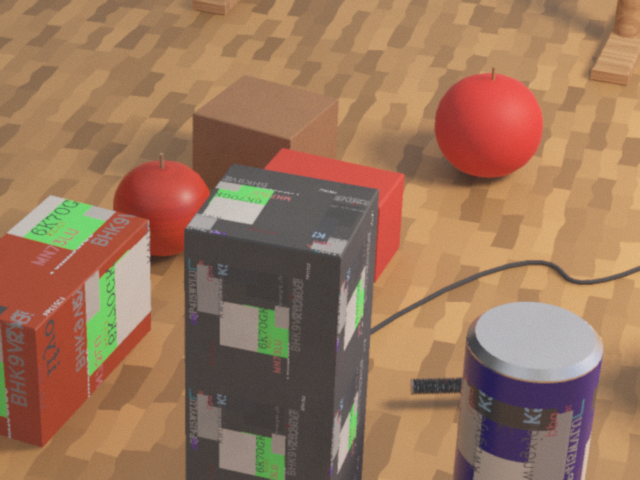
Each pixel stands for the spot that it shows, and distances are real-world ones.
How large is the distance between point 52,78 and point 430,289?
1.322ft

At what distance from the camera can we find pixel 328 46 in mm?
1390

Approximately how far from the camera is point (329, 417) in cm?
75.6

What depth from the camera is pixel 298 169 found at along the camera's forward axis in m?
1.087

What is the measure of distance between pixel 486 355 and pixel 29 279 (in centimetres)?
26.9

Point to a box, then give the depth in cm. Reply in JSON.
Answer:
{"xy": [67, 310], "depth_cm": 91.2}

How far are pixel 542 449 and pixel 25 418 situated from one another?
0.940 ft

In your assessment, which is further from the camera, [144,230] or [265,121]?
[265,121]

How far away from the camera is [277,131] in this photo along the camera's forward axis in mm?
1135

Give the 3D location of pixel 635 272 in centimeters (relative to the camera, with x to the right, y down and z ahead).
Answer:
(20.5, 2.1, 110.0)

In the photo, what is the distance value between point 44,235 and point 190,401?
22.6 cm

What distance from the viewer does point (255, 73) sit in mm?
1341

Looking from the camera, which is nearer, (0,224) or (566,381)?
(566,381)

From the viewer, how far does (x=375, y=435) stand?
943mm

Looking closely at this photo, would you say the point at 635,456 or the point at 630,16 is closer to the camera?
the point at 635,456

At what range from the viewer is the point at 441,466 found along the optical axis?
3.023ft

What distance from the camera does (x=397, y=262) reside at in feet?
3.617

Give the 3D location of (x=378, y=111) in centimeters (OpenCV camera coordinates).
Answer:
(4.5, -9.8, 129.1)
